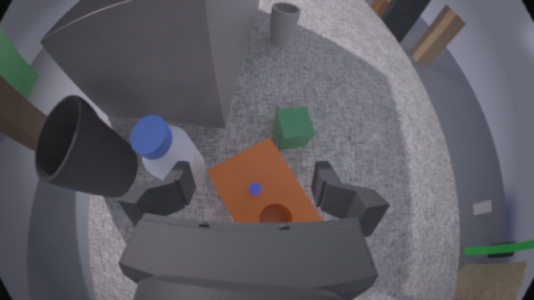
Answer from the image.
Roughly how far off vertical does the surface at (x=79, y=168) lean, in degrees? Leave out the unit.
1

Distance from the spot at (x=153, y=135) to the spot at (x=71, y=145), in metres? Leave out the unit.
0.085

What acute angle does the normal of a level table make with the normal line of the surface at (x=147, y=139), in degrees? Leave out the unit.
0

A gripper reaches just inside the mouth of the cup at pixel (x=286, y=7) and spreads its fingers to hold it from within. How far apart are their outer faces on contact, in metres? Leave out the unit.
0.040

